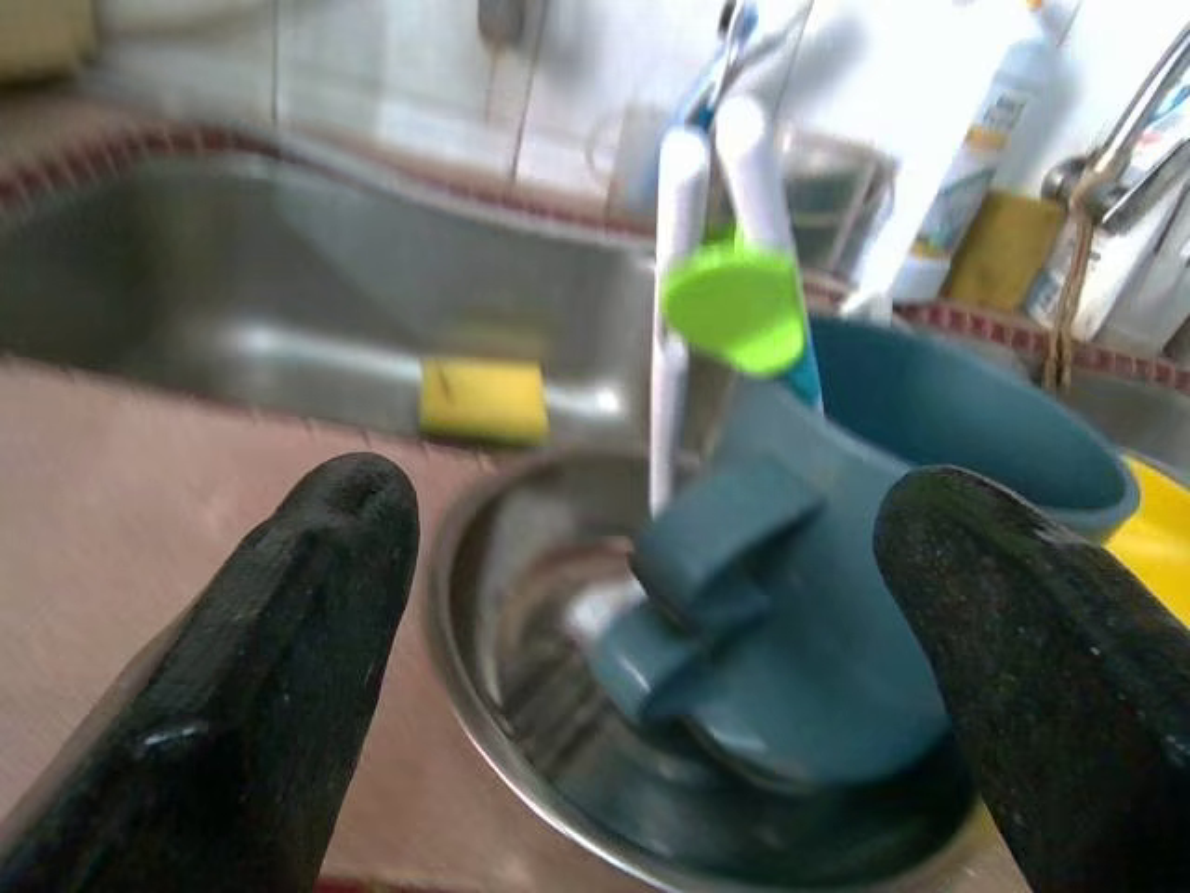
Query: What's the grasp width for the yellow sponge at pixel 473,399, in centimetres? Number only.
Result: 9.2
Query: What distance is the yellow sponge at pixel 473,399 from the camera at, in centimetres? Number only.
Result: 56.1
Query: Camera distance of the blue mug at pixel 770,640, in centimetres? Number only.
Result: 15.5
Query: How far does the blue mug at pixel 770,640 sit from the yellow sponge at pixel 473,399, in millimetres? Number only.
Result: 433
